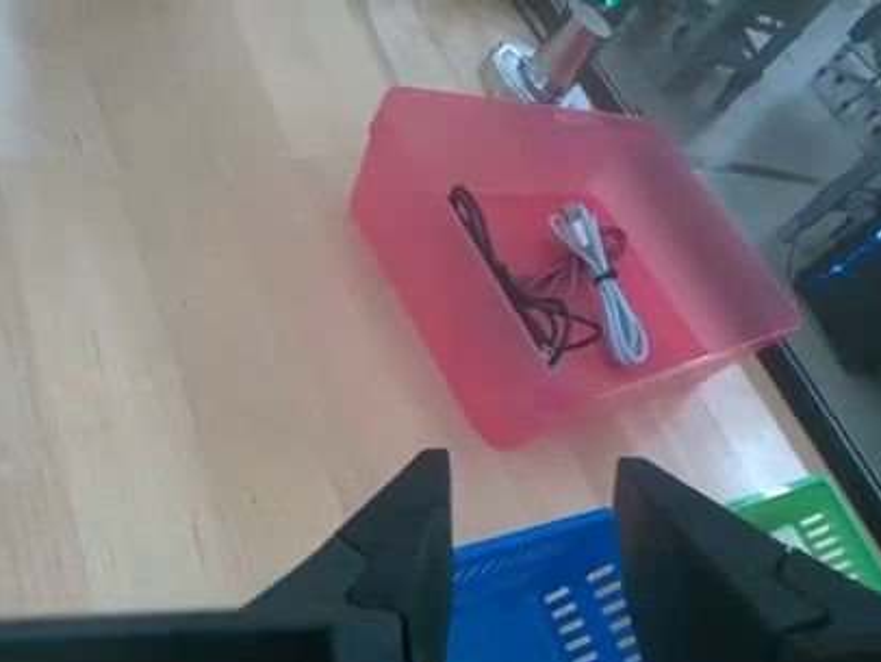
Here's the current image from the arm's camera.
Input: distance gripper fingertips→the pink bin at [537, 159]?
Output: About 0.40 meters.
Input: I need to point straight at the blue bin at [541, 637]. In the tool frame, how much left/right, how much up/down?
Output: Right 0.01 meters and down 0.15 meters.
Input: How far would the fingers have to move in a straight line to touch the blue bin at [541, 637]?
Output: About 0.21 meters.
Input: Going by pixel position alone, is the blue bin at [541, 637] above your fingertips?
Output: No.
